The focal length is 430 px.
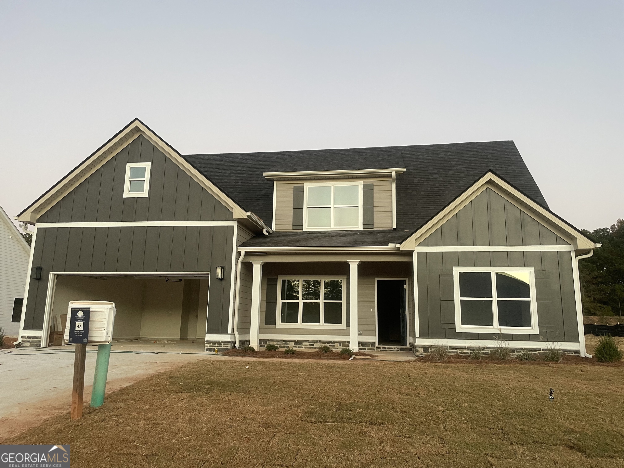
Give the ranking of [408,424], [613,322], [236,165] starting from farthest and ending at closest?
1. [613,322]
2. [236,165]
3. [408,424]

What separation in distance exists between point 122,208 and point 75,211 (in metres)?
1.44

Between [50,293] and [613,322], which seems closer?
[50,293]

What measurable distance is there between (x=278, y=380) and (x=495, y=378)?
150 inches

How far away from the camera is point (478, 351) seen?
33.7 feet

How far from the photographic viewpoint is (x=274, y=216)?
1389cm

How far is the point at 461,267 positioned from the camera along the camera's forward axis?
10.8 metres

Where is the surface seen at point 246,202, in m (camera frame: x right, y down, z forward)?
(-2.31, -1.12, 14.98)

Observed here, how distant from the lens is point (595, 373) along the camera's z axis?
8.02 m

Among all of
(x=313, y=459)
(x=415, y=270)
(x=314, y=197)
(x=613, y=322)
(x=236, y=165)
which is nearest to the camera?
(x=313, y=459)

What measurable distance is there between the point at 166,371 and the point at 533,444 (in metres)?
5.96

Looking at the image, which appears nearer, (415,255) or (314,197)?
(415,255)

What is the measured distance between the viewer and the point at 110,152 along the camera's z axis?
1280 cm

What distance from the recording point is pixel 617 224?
5381cm

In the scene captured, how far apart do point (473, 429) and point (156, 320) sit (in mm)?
13943

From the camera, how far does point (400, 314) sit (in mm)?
13453

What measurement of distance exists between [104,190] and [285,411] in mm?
10084

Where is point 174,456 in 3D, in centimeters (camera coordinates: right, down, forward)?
(-123, 199, 380)

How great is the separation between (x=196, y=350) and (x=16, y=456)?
26.3 feet

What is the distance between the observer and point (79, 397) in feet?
15.4

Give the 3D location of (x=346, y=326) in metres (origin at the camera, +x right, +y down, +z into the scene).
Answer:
(1.03, 2.74, 12.62)

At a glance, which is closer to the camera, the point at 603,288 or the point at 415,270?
the point at 415,270

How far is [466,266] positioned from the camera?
35.5 feet
